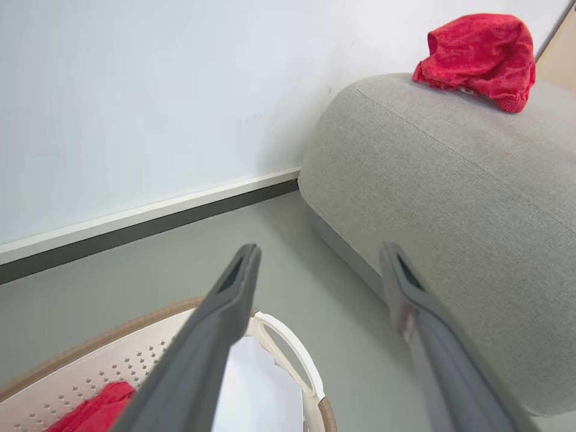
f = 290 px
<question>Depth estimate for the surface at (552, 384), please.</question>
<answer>30.2 cm.</answer>
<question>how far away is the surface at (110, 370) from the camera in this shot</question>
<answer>31.6 cm.</answer>
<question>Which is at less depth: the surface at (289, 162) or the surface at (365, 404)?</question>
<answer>The surface at (365, 404).</answer>
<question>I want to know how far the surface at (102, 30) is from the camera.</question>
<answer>35.6 cm.</answer>
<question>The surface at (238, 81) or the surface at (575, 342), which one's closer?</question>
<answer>The surface at (575, 342).</answer>
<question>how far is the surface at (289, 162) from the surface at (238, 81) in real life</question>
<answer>24.3 cm.</answer>
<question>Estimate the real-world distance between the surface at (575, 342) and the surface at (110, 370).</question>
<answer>50.4 cm.</answer>
